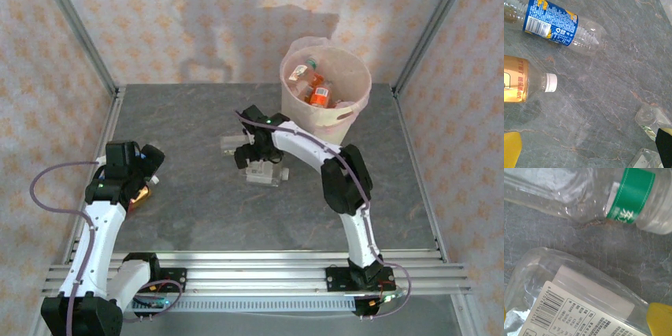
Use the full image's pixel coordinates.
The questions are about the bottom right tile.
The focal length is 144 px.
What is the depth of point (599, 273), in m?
0.143
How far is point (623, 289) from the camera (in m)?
0.142
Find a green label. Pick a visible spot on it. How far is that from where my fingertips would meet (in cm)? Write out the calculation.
Where the fingertips would meet: at (576, 309), depth ≈ 9.3 cm
Green label: at (629, 197), depth ≈ 8.7 cm
Forward = object depth - fingertip depth = 8.7 - 9.3 = -0.6 cm
Right of the fingertips ≈ 3.2 cm
Down from the fingertips ≈ -7.0 cm
Total distance = sqrt(forward^2 + right^2 + down^2) = sqrt((-0.6)^2 + 3.2^2 + (-7.0)^2) = 7.7 cm
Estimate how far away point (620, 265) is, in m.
0.142
